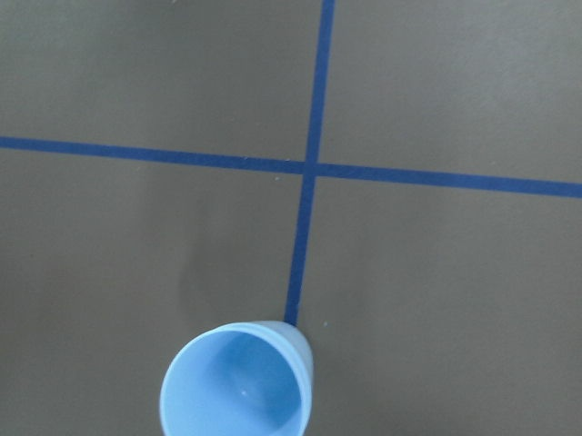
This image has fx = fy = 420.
Q1. For the point at column 554, row 264 and the point at column 109, row 132, which is farther from the camera? Answer in a sentence.
A1. Measured from the camera, the farther of the point at column 554, row 264 and the point at column 109, row 132 is the point at column 109, row 132.

Q2. Tell me the distance between the point at column 543, row 292 and the point at column 554, row 264. I need it in inches. Answer in a sentence.
A2. A straight line from the point at column 543, row 292 to the point at column 554, row 264 would be 0.8 inches long.

Q3. The point at column 569, row 94 is how far from the camera? I need it in inches. Answer in a sentence.
A3. The point at column 569, row 94 has a depth from the camera of 11.6 inches.

Q4. How much distance separates the camera from the point at column 543, row 292? I need it in inches. Answer in a sentence.
A4. The point at column 543, row 292 appears at a camera distance of 11.2 inches.

Q5. The point at column 109, row 132 and the point at column 569, row 94: distance? I need it in inches. Answer in a sentence.
A5. The point at column 109, row 132 and the point at column 569, row 94 are 14.0 inches apart.

